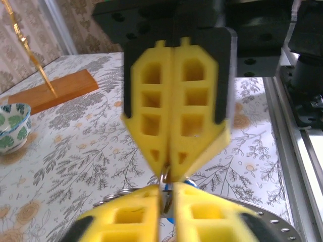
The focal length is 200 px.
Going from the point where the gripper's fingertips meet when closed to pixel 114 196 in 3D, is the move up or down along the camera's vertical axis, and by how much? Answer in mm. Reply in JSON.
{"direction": "down", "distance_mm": 60}

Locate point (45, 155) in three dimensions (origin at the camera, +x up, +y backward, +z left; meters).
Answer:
(-0.059, -0.338, 0.205)

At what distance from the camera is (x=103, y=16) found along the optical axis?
10.3 cm

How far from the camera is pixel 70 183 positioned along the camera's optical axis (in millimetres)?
284

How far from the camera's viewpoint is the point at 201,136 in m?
0.085

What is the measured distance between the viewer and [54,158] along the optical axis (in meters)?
0.329

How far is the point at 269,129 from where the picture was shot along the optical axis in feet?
1.001

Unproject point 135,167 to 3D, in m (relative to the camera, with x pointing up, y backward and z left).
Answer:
(-0.067, -0.289, 0.042)

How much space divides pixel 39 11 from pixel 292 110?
0.833 m

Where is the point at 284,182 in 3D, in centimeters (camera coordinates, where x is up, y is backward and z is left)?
(-7.4, -23.5, -14.7)

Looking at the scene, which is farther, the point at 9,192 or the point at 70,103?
the point at 70,103

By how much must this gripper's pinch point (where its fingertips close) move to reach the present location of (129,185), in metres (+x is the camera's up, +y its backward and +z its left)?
(-0.053, -0.172, 0.047)

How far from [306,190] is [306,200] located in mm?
13

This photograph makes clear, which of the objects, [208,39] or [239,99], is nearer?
[208,39]

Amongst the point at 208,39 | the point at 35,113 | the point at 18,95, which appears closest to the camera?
the point at 208,39

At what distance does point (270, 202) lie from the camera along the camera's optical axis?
0.221 meters

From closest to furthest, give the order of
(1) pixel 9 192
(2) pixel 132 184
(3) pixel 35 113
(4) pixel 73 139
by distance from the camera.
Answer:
(2) pixel 132 184 → (1) pixel 9 192 → (4) pixel 73 139 → (3) pixel 35 113

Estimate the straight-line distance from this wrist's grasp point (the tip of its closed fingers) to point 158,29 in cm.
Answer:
7.9

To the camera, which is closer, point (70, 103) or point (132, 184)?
point (132, 184)

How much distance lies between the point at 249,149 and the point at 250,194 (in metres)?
0.072

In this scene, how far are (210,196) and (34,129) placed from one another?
1.438ft

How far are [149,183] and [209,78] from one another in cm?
21.1

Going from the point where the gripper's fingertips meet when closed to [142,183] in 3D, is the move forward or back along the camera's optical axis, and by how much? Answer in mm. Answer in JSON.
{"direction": "forward", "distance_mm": 172}

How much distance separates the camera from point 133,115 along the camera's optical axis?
9.6cm

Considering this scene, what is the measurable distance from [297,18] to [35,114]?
0.540m

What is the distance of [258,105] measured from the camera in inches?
13.97

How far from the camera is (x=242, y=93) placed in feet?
1.282
